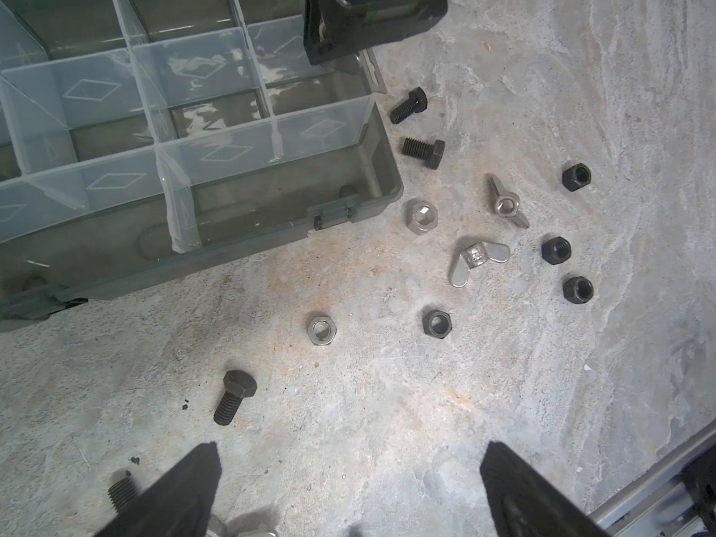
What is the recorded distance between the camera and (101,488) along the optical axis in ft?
0.654

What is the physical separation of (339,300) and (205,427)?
13.4 centimetres

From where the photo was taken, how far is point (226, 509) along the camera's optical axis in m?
0.210

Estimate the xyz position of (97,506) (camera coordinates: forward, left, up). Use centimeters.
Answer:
(19.7, 18.2, -15.5)

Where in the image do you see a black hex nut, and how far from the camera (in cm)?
(436, 322), 25.8 cm

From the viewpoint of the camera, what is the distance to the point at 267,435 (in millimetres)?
223

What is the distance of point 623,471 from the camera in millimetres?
266

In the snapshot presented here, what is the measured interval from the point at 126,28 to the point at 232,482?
0.978 feet

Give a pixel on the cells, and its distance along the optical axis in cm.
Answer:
[215,117], 25.3 cm

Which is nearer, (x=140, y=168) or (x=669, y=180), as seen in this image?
(x=140, y=168)

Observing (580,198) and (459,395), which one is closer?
(459,395)

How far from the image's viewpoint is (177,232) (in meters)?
0.185

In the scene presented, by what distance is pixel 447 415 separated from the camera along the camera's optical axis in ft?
0.814

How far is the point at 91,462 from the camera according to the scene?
0.659ft

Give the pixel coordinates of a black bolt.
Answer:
(234, 395)

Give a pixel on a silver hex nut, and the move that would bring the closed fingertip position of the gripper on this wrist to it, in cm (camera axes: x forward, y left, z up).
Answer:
(321, 329), offset (15.0, 2.7, 0.9)

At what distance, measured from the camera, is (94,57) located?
18.9 cm

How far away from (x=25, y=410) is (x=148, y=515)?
0.779ft

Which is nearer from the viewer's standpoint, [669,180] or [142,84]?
[142,84]

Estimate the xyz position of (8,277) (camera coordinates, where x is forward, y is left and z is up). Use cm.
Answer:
(20.5, 24.5, -0.6)

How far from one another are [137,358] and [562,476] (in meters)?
0.360
